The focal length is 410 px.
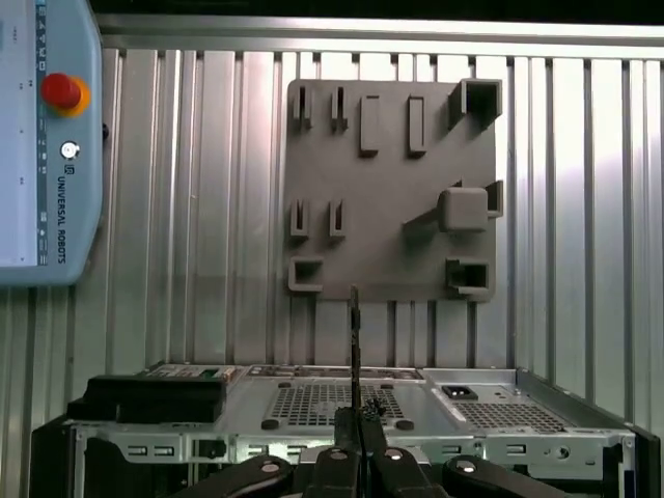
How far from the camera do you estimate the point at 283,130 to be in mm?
410

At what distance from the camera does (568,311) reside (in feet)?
1.337

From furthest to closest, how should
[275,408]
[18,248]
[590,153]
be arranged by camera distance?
[590,153], [18,248], [275,408]

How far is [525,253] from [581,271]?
0.196ft

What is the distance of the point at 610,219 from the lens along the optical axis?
41.2 centimetres

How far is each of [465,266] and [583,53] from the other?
0.852 ft

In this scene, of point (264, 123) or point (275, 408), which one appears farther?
point (264, 123)

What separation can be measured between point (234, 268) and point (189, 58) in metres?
0.218

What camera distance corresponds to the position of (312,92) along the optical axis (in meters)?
0.407

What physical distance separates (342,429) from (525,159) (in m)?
0.367

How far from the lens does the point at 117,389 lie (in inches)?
10.30

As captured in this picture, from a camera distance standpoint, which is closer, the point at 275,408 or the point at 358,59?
the point at 275,408

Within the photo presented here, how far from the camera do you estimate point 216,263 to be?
16.01 inches

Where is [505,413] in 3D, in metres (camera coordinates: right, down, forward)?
(0.133, 0.121, 0.310)

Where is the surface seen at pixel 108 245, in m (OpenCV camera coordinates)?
(-0.221, -0.009, 0.406)

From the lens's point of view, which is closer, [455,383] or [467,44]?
[455,383]

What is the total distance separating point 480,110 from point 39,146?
16.61 inches

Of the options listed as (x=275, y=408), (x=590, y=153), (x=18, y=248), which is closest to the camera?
(x=275, y=408)

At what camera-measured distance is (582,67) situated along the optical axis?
16.44 inches

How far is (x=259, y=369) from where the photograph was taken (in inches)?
14.87

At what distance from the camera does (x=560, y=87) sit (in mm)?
416

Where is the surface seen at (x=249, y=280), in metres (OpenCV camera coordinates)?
(-0.080, 0.026, 0.406)

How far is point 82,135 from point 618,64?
1.745 feet
